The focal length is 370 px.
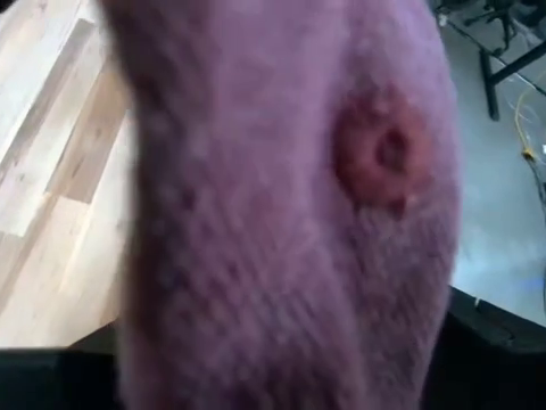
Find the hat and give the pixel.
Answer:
(286, 216)

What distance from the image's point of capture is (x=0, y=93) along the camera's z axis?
0.375 meters

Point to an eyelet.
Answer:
(386, 150)

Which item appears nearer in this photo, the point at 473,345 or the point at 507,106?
the point at 473,345

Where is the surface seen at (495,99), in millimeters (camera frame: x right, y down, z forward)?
(1696, -803, 2827)

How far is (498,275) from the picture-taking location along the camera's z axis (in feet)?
6.974

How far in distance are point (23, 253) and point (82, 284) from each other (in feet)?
0.192

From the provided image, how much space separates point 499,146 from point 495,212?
61.5 cm

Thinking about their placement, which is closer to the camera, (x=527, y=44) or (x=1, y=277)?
(x=1, y=277)

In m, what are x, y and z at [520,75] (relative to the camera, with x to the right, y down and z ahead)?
(2.171, -1.133, 3.249)

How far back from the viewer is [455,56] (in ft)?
9.189

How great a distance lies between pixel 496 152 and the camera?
2604mm

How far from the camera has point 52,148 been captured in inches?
15.04

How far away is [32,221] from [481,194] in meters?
2.512

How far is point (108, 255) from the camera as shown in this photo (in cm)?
37.3

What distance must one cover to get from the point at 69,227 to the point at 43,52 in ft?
0.679

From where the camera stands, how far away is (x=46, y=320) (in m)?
0.327

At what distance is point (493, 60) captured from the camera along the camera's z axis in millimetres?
3025

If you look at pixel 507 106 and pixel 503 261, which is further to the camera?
pixel 507 106
